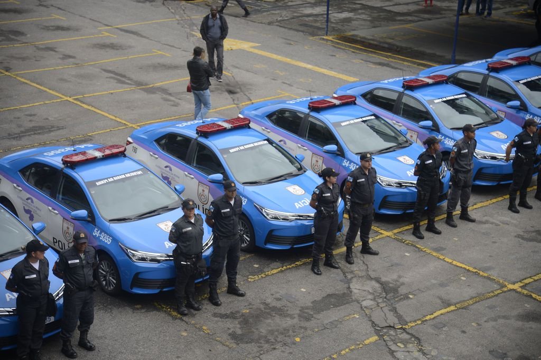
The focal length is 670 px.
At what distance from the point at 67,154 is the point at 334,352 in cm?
500

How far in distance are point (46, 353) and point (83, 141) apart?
7.56 metres

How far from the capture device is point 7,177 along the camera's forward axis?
32.8 ft

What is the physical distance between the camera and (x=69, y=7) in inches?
1133

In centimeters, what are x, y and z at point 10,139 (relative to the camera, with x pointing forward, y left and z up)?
(1439, 558, 88)

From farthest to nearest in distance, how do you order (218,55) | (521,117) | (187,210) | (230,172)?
(218,55) > (521,117) > (230,172) > (187,210)

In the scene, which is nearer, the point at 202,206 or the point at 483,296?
the point at 483,296

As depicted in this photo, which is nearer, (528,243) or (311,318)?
(311,318)

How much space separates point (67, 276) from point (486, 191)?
8.30 metres

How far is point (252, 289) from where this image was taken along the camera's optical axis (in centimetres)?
898

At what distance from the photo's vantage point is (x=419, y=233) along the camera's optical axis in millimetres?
10586

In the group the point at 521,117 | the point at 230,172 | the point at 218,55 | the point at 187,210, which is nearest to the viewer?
the point at 187,210

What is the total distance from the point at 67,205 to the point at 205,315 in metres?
2.52

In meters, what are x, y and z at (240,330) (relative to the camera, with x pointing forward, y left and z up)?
(7.97, 0.36, -1.79)

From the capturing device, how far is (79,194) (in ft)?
29.8

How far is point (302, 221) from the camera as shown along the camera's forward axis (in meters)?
9.60

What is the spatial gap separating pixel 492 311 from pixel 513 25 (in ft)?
73.4

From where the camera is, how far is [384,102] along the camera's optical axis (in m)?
13.7

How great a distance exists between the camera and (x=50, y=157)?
9.83m

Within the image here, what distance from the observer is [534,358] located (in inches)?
297

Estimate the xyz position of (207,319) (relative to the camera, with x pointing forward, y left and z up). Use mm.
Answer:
(8211, 766, -1710)

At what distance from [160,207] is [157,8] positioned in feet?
70.8
